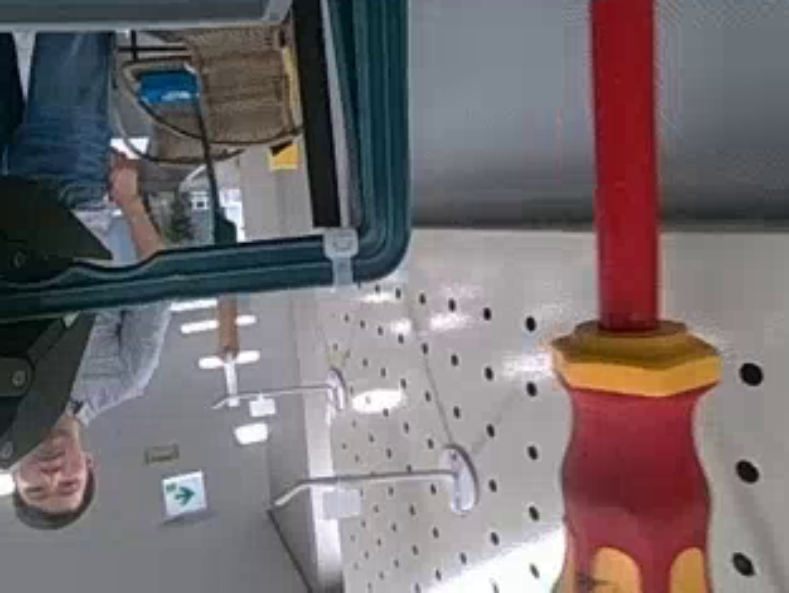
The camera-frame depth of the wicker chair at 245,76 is 192 cm.
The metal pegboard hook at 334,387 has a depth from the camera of 46 cm.
